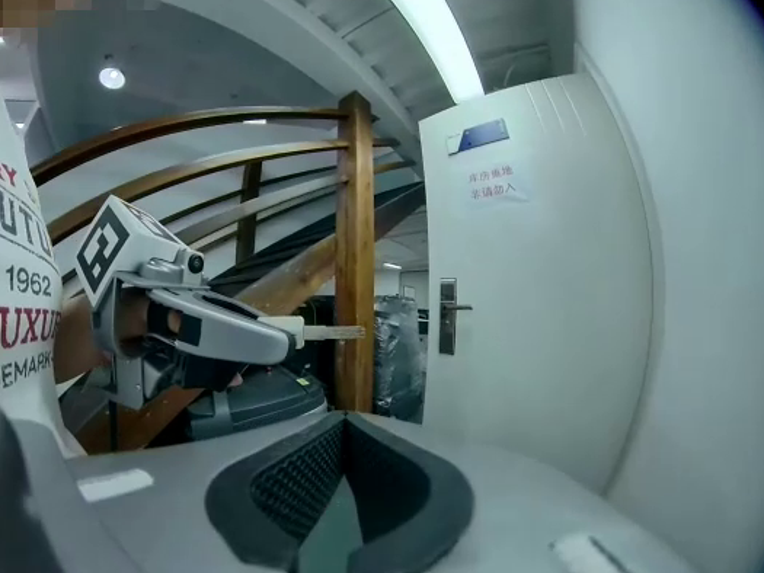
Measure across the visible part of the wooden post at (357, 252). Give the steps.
Real span ≈ 20.1 cm
Opposite edges: (337, 252), (373, 252)
Apparent span = 373 − 337 = 36 px
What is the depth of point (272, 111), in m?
0.80
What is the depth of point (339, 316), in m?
1.22
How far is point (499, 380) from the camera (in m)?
0.82
